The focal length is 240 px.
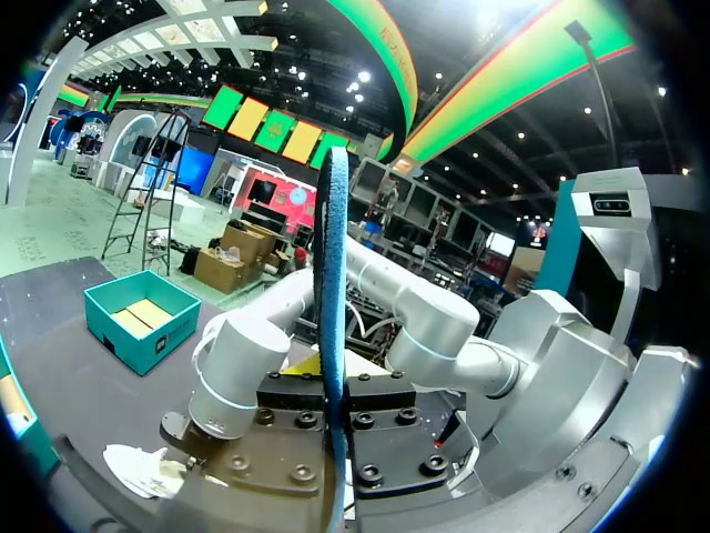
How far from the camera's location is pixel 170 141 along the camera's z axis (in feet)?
5.428

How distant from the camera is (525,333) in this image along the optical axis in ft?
1.281

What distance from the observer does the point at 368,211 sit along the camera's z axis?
2397mm

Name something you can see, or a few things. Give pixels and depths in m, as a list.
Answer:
- insole (331, 289): 0.088 m

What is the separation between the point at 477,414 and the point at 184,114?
307.3 cm

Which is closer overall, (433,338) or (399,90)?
(433,338)

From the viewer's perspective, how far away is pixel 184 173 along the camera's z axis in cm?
619.7

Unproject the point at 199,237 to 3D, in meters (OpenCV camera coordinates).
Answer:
(-2.942, -0.568, 4.013)

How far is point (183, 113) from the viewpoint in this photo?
1624mm

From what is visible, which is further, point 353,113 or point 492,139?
point 353,113

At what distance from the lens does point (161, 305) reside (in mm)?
744

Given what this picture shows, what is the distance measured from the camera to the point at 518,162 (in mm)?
4576

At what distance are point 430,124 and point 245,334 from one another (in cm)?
582.0

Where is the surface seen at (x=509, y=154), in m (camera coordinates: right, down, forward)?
(4.287, -2.904, 4.559)

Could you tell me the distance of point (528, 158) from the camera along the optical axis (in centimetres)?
417.9

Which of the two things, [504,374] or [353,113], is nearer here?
[504,374]

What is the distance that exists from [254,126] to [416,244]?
671.9cm

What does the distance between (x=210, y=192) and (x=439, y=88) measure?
7.137 metres
